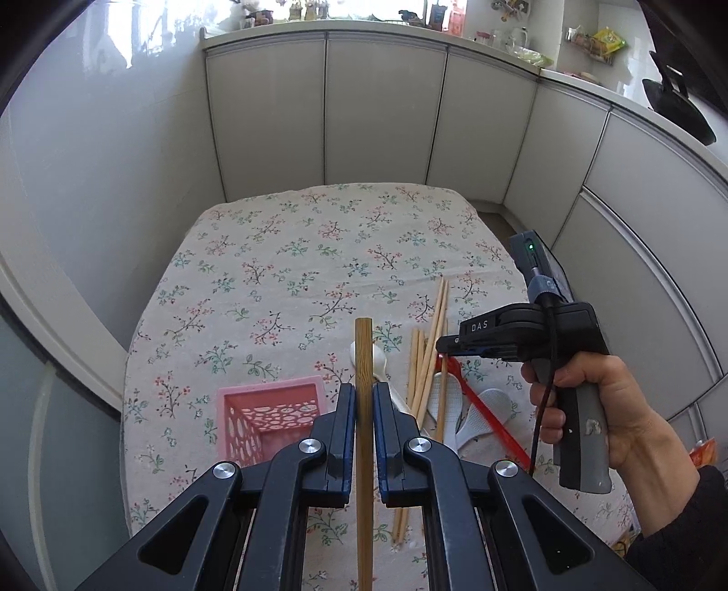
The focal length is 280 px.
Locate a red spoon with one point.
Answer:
(482,409)

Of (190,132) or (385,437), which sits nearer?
(385,437)

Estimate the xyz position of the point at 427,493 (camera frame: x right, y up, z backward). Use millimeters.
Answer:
(17, -47, -64)

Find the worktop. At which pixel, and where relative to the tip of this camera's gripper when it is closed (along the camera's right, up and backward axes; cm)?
(318, 254), offset (-7.2, 13.6, -29.2)

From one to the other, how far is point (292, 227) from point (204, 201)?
539 millimetres

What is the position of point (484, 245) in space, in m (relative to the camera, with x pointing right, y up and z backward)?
(0.216, 0.135, -0.468)

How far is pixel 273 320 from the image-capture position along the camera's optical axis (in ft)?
1.116

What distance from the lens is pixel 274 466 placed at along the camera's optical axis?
66mm

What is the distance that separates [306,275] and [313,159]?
0.713m

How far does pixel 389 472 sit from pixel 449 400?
23.7 centimetres

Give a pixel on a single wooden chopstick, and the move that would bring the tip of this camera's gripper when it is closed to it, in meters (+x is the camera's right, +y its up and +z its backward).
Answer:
(364, 395), offset (0.000, 0.003, 0.016)

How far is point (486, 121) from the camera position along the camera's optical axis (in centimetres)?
79.4

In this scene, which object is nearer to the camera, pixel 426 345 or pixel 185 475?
pixel 185 475

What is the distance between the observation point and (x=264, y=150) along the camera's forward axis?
0.814 m

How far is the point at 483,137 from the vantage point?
85.1cm

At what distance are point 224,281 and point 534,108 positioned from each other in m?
1.219

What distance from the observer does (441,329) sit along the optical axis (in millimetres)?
338

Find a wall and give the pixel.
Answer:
(91, 204)

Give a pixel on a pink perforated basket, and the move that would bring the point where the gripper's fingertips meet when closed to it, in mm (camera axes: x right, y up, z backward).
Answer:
(269, 409), offset (-76, -36, -73)

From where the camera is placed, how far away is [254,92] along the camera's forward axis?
0.632 meters

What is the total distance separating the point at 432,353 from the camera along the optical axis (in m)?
0.309

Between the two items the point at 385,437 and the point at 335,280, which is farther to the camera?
the point at 335,280
